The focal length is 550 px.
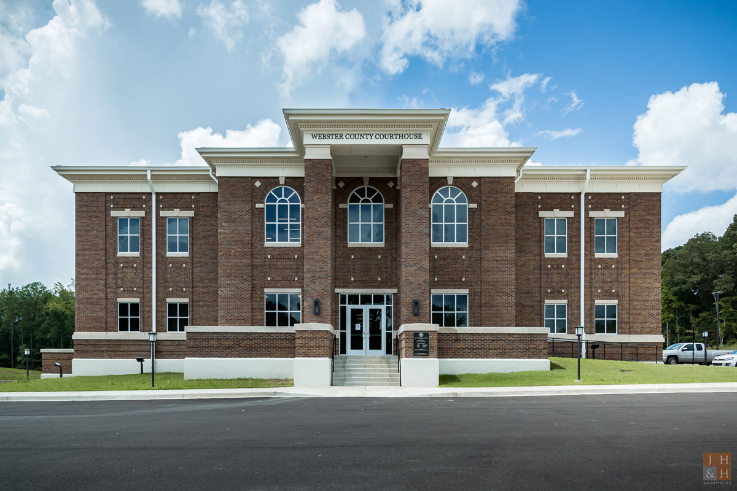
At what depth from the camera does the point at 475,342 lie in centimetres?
2114

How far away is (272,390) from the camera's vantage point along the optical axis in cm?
1803

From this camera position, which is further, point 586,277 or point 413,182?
point 586,277

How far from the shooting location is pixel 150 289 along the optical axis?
26750 millimetres

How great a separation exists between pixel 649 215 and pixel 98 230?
27.2 m

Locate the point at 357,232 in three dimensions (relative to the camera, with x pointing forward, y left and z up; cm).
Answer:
(2538, 50, 58)

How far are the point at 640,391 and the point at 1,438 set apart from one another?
17.3 metres

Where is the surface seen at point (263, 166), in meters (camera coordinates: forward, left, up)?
(24.98, 4.77, 3.60)

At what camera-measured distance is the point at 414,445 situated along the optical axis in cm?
950

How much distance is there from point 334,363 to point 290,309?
427 centimetres

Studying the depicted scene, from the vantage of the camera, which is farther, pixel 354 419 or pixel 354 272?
pixel 354 272

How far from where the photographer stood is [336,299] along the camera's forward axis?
2502 cm

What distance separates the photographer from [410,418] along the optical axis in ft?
40.8

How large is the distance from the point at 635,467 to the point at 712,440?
2.97 meters

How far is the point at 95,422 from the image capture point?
1227 cm

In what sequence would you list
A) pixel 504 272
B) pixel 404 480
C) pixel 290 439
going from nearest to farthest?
1. pixel 404 480
2. pixel 290 439
3. pixel 504 272

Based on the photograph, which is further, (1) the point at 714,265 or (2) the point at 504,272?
(1) the point at 714,265

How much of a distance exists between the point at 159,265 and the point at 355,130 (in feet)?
40.3

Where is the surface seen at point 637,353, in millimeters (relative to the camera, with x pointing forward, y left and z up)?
(26641, -13061, -5239)

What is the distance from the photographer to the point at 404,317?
20.7m

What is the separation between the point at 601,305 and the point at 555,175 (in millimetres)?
6854

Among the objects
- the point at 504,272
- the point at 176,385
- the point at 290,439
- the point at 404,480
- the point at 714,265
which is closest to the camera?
the point at 404,480

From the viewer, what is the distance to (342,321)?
25.0 m
